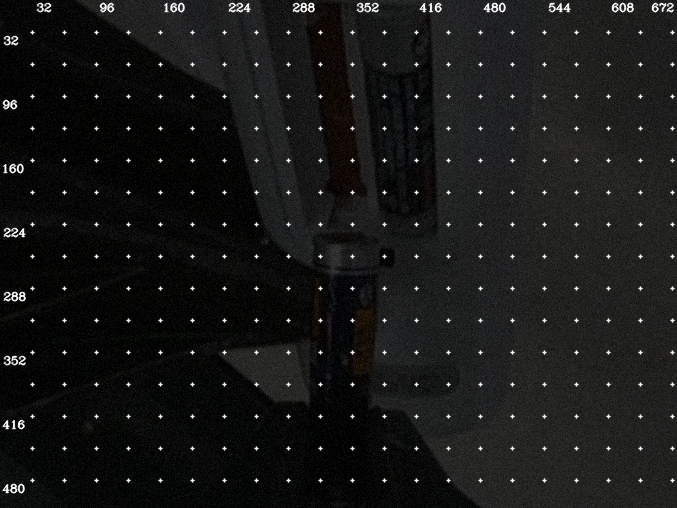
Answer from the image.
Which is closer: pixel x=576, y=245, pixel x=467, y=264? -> pixel x=467, y=264
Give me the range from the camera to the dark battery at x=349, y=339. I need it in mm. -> about 138 millimetres
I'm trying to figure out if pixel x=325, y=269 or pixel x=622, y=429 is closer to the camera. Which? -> pixel x=325, y=269
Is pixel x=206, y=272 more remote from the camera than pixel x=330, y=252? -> yes
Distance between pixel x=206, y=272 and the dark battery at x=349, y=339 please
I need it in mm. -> about 33 millimetres
